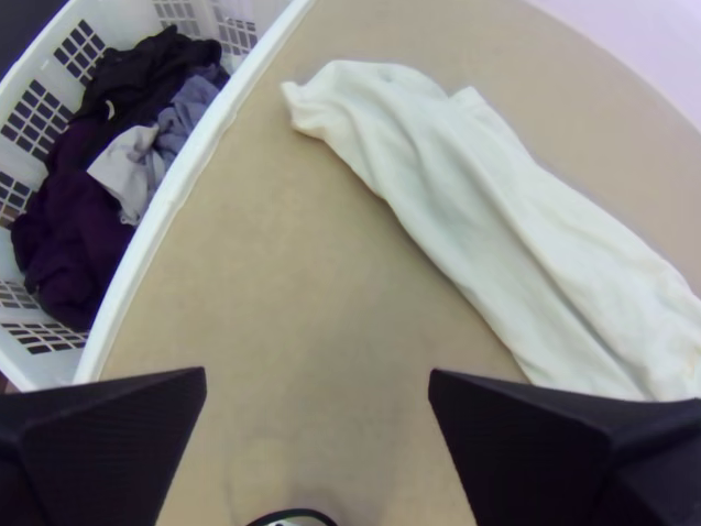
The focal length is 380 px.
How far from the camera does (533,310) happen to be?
284 millimetres

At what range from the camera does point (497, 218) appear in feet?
0.92

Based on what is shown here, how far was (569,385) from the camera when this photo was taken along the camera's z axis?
0.28 m

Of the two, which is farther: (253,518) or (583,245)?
(583,245)

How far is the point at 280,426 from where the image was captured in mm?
270

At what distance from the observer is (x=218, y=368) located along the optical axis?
10.84 inches

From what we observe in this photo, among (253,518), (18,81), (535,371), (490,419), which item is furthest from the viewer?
(18,81)

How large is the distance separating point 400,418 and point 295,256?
15.2 centimetres

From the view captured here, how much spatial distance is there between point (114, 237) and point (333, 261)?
0.29 meters

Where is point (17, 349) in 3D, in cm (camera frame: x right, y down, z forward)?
(-34.1, 8.5, 27.1)

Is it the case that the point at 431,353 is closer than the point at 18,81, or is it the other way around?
the point at 431,353

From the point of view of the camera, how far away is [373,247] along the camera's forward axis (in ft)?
0.99

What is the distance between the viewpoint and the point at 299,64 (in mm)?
337

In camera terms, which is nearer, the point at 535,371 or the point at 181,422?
the point at 181,422

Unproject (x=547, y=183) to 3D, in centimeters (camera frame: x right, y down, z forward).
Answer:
(17.2, -7.0, 29.4)

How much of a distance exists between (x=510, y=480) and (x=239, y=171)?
302 mm

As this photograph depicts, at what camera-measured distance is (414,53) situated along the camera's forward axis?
0.35 m

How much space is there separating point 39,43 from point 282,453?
636 mm

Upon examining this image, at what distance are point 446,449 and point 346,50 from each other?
0.38m

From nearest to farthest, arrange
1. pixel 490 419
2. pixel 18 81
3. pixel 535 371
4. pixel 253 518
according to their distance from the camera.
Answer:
pixel 490 419, pixel 253 518, pixel 535 371, pixel 18 81

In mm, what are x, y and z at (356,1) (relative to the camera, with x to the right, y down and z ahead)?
(14, -301, 363)

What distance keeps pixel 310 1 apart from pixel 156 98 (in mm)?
236

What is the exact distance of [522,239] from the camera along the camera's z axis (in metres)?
0.28
